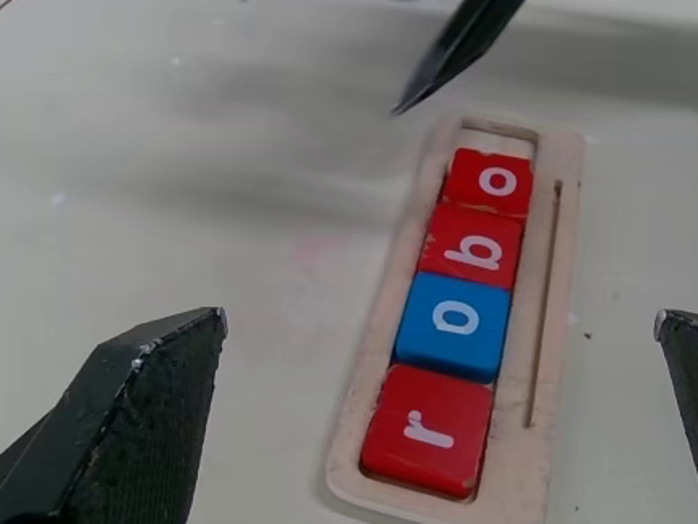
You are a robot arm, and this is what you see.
The estimated depth of pixel (328, 124) from the camera is 0.244 metres.
Along the camera's viewing axis, pixel (563, 219) is 0.215 metres out.
The distance from the camera to pixel (393, 491) is 0.154 metres.
The depth of pixel (184, 32) is 0.277 metres.
In this image, the depth of pixel (452, 344) is roughly 0.176 metres.
The camera sees pixel (470, 155) at a depth of 0.226 metres.
